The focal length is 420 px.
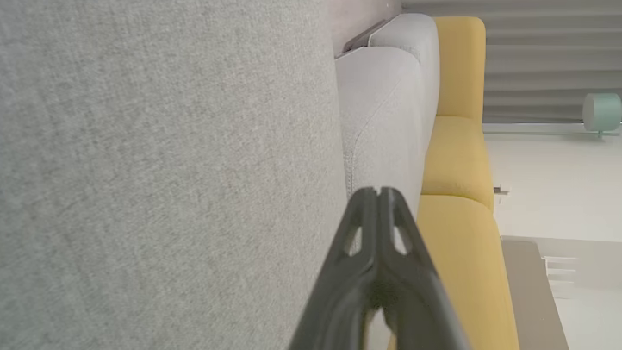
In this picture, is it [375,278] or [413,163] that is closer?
[375,278]

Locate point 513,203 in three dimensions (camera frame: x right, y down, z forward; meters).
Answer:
(1.114, 0.156, 2.188)

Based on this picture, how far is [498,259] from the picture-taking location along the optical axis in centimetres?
133.8

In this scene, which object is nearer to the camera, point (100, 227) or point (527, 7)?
point (100, 227)

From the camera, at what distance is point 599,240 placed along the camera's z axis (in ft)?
5.780

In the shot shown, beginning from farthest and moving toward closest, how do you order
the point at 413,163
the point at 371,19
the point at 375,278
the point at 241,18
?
the point at 371,19 → the point at 413,163 → the point at 241,18 → the point at 375,278

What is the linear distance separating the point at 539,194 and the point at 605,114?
104.2cm

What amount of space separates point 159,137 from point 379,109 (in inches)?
27.39

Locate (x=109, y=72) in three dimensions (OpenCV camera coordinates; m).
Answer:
(-0.067, -0.035, 0.152)

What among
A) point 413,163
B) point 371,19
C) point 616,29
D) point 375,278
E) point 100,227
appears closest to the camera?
point 375,278

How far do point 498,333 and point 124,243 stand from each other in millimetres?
1088

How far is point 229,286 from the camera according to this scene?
0.223 meters

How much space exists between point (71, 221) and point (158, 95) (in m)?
0.058

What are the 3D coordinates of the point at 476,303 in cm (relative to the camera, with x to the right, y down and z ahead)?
(45.9, 35.7, 112.0)

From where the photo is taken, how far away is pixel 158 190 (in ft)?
0.573

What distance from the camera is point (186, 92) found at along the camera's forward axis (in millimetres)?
188

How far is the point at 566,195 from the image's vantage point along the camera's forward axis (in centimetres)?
218.1

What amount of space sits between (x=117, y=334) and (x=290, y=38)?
207mm

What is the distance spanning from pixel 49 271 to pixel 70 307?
0.015 m

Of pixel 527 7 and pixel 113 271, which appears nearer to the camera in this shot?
pixel 113 271

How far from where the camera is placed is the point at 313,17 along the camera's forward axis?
0.339 m

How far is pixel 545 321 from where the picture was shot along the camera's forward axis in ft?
4.598

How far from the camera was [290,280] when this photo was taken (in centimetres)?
29.1
